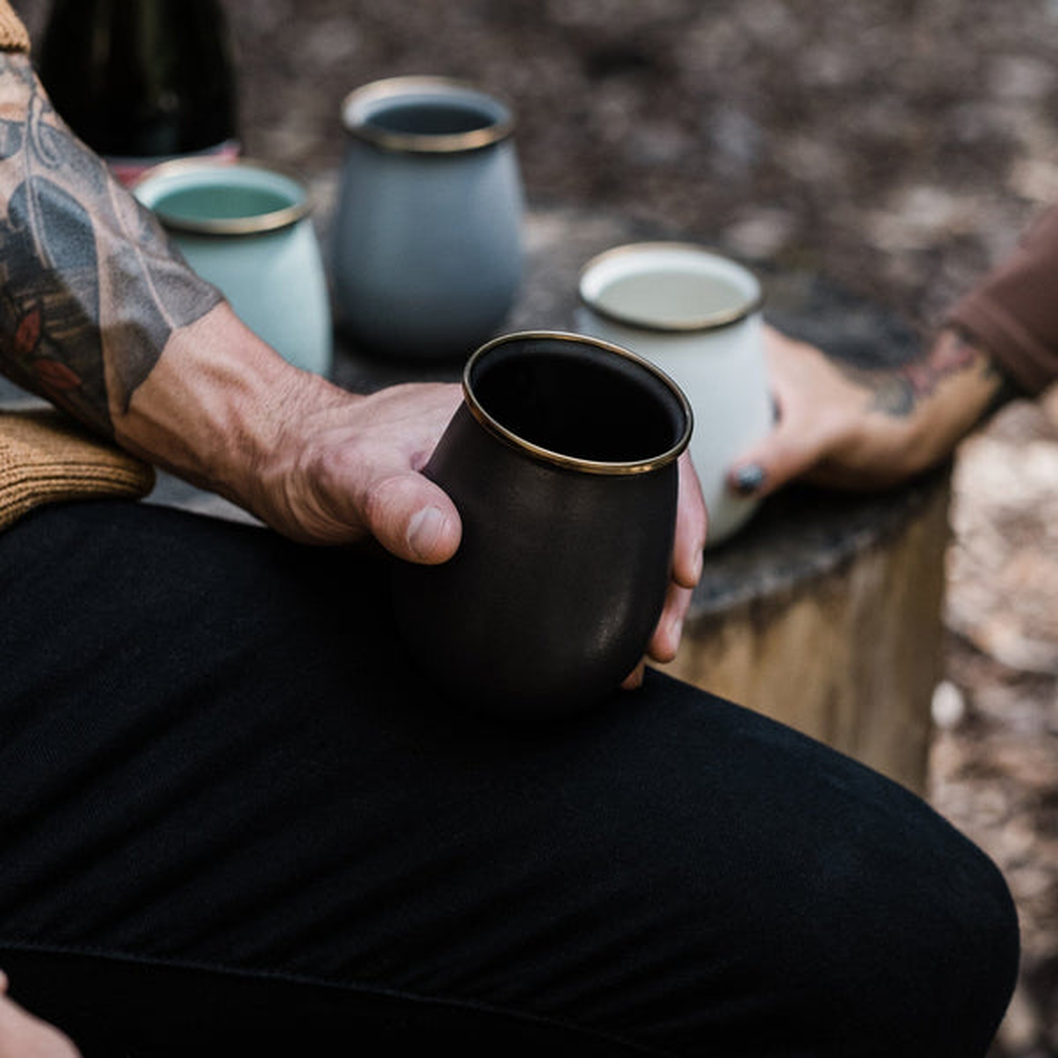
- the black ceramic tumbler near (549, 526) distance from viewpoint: 66.3 cm
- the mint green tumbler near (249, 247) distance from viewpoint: 90.8 cm
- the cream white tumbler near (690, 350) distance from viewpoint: 86.6 cm
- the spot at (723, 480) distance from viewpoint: 89.4 cm
